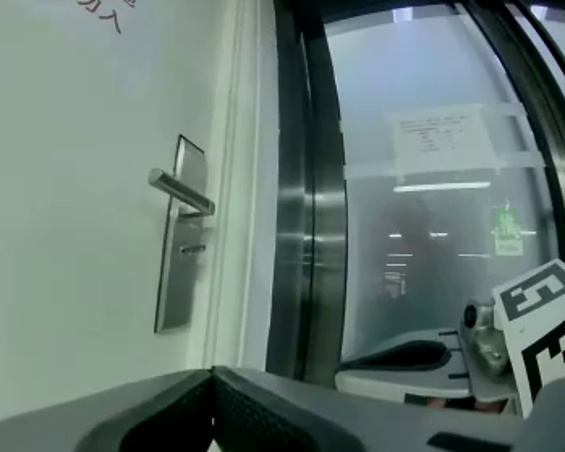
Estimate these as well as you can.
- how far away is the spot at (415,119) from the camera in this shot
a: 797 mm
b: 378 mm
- a
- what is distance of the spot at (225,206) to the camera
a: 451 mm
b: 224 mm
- a
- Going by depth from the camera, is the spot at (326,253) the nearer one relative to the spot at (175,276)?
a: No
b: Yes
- a
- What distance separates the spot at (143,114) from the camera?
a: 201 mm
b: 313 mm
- b
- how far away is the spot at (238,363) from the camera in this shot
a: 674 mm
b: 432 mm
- b
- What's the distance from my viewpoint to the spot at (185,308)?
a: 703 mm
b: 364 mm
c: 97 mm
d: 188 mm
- b
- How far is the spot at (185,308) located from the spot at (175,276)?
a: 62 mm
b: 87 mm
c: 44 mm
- a
